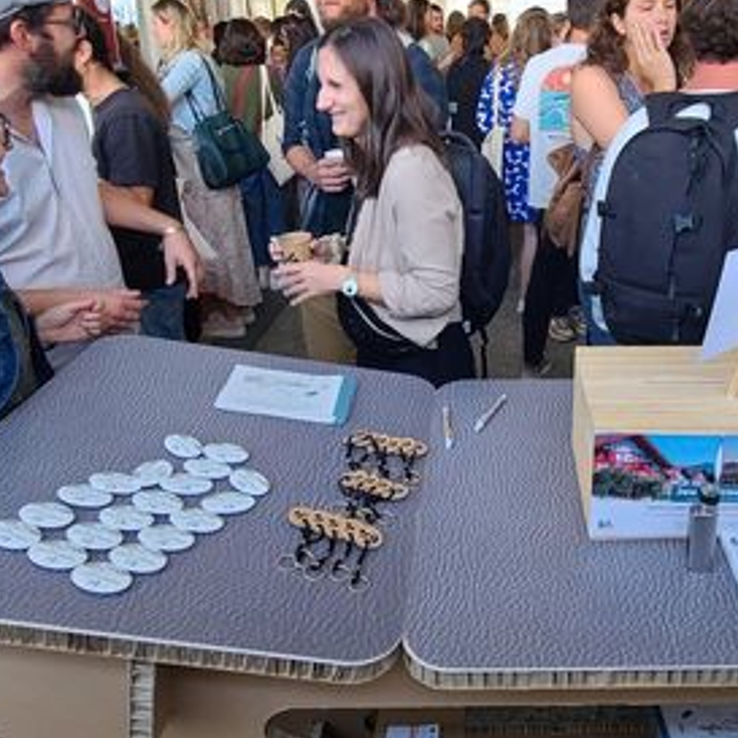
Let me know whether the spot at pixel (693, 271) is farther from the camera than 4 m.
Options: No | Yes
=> No
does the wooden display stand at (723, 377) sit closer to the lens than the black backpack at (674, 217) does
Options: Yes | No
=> Yes
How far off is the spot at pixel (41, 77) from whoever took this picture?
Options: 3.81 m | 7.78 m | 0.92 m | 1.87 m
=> 1.87 m
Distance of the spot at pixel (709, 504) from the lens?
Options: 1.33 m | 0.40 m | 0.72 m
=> 1.33 m
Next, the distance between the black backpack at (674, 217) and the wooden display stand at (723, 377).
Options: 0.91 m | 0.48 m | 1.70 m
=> 0.48 m
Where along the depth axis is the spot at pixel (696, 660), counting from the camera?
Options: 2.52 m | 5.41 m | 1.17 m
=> 1.17 m
